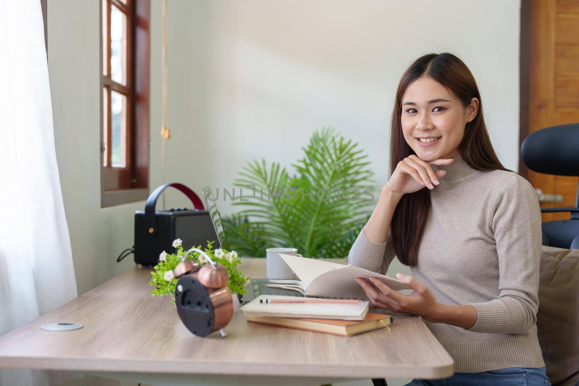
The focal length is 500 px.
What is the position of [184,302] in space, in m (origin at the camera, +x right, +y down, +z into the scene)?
(-0.19, 0.20, 0.89)

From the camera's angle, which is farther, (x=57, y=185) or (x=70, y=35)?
(x=70, y=35)

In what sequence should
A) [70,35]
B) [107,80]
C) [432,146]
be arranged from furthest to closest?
[107,80], [70,35], [432,146]

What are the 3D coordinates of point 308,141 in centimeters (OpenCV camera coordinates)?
(12, -32, 310)

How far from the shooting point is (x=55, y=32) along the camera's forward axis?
1.44 meters

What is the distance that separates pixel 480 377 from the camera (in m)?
1.16

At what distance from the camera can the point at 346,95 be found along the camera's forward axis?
3.09 meters

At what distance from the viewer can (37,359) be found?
2.56ft

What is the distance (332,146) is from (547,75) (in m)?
1.39

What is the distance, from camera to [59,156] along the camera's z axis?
1.47 meters

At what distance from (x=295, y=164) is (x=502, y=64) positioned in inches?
55.3

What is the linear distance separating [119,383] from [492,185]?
1619 millimetres

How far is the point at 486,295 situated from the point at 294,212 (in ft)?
5.29

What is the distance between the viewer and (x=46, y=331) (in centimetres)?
92

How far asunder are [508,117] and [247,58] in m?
1.65

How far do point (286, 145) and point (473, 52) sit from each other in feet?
4.22

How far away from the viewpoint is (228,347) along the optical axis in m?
0.84

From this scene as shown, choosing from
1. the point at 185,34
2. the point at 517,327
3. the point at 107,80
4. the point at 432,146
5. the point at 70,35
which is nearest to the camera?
the point at 517,327

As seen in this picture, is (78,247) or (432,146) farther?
(78,247)

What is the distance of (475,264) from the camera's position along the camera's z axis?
3.94 ft

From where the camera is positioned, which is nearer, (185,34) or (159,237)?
(159,237)

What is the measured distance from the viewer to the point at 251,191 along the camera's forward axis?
3.07 m

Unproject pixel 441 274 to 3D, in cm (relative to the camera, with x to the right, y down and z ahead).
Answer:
(38, 20, 126)
